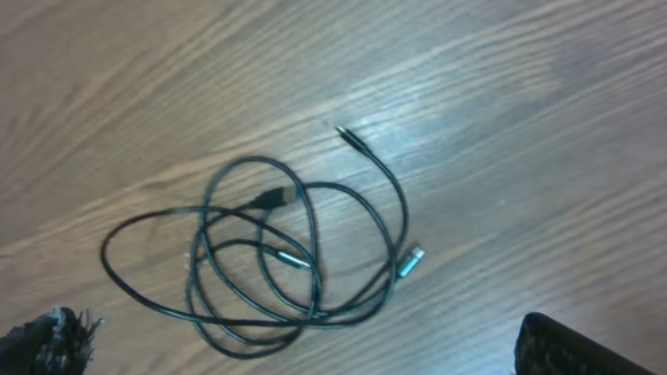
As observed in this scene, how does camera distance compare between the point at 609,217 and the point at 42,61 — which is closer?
the point at 609,217

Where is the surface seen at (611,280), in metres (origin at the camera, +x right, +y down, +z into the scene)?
(0.220, 0.073, 0.360)

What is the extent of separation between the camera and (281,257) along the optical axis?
0.386 meters

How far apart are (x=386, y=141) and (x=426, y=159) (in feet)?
0.123

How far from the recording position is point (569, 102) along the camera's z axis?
36.1 cm

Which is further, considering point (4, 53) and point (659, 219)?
point (4, 53)

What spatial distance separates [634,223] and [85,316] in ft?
1.655

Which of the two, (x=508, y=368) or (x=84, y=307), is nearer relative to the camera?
(x=508, y=368)

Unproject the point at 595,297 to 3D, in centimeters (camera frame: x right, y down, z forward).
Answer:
(20.8, 8.8, 36.2)

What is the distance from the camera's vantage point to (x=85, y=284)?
1.406 ft

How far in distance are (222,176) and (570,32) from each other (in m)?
0.321

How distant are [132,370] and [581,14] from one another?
20.35 inches

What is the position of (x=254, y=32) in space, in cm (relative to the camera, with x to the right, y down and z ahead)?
(-7.4, -14.4, 39.8)

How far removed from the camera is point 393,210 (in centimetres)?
38.3

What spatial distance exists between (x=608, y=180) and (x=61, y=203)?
505mm

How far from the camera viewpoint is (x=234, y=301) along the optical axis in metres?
0.406

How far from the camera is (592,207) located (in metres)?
0.361

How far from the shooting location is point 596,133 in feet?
1.178

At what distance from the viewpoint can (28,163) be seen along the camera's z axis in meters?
0.436

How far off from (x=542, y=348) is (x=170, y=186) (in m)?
0.382

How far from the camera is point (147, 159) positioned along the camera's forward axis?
0.416 meters
